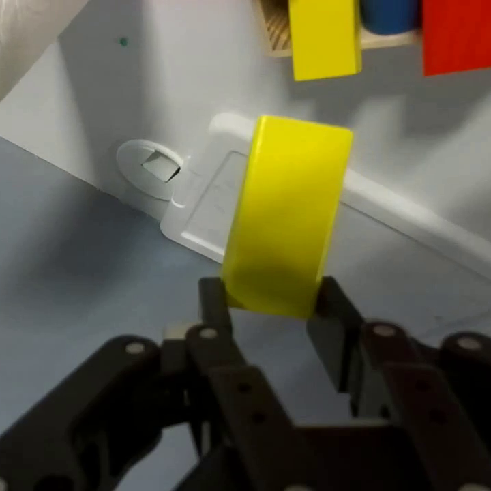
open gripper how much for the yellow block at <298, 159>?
Around 0.031 m

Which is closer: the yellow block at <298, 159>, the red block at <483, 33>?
The yellow block

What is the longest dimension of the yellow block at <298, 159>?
Around 0.061 m

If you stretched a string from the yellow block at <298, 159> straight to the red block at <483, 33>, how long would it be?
Around 0.100 m

